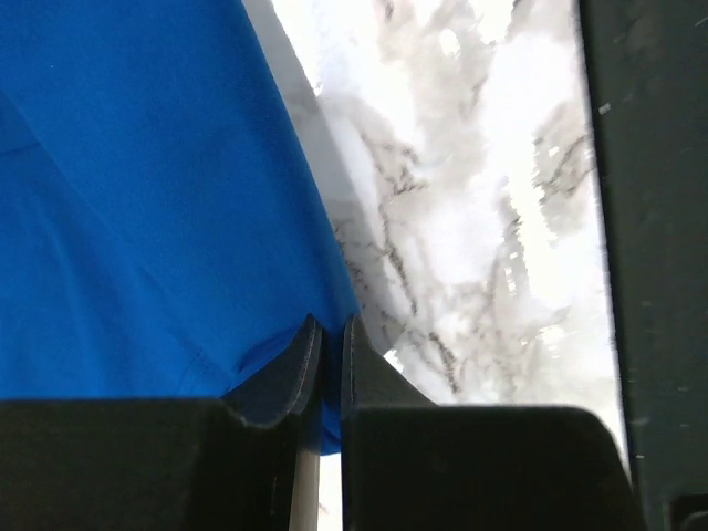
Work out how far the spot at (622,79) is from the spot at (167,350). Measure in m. 0.207 meters
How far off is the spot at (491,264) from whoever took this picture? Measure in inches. 6.8 inches
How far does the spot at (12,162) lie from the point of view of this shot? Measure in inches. 7.1 inches
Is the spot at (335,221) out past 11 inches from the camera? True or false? false
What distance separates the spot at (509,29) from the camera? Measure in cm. 14.9 centimeters
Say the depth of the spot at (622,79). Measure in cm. 14.9 centimeters
